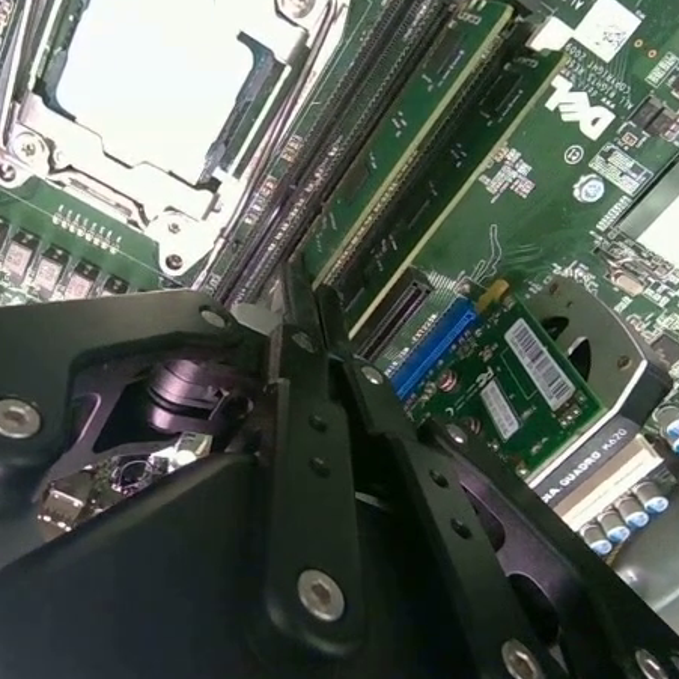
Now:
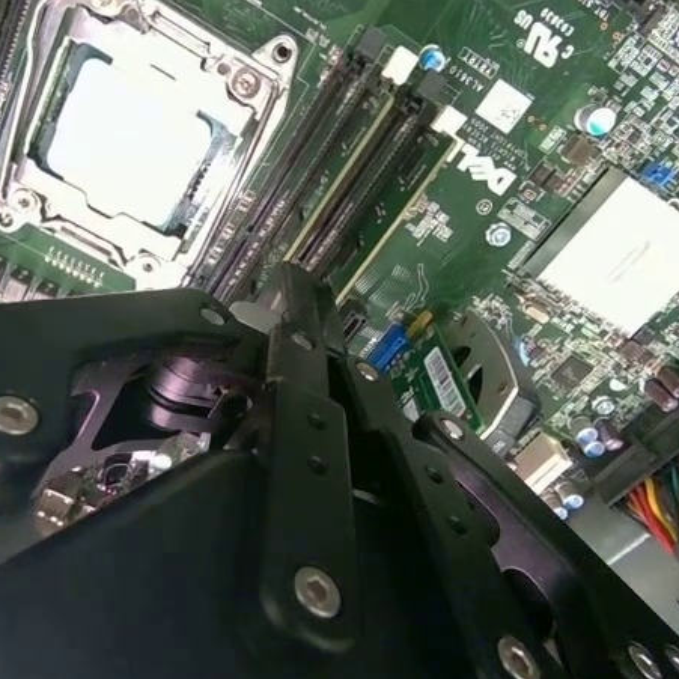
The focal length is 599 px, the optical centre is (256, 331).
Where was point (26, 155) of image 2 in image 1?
[31, 92]
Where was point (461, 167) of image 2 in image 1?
[549, 106]
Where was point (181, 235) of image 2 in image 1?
[214, 189]
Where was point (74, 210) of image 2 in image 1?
[88, 158]
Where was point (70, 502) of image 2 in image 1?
[79, 504]
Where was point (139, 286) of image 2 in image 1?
[161, 255]
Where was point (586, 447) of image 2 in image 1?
[676, 442]
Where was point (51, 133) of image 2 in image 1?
[61, 64]
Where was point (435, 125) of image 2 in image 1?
[531, 46]
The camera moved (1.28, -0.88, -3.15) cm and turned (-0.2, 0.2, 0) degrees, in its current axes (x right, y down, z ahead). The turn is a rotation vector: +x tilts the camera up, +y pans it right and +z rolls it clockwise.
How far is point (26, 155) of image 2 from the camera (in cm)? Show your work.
Match in image 1: (31, 92)
Lens distortion: small
Corrected for the turn = (31, 92) rotated by (0.2, -0.2, 0) degrees = (28, 89)
Parallax in y = 89 - 155 = -66 px
Pixels from centre = 89 - 331 = -242 px
Depth = (focal length · move down - pixels from centre · move ahead) / parallax = (599 · (-0.88) - (-242) · (-3.15)) / (-66) = (-527.12 - 762.3) / (-66) = -1289.42 / (-66) = 19.5 cm
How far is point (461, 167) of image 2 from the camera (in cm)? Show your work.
Match in image 1: (549, 106)
Lens distortion: small
Corrected for the turn = (549, 106) rotated by (0.2, -0.2, 0) degrees = (547, 104)
Parallax in x = 547 - 461 = 86 px
Pixels from centre = 547 - 256 = 291 px
Depth = (focal length · move right - pixels from centre · move ahead) / parallax = (599 · 1.28 - 291 · (-3.15)) / 86 = (766.72 - (-916.65)) / 86 = 1683.37 / 86 = 19.6 cm
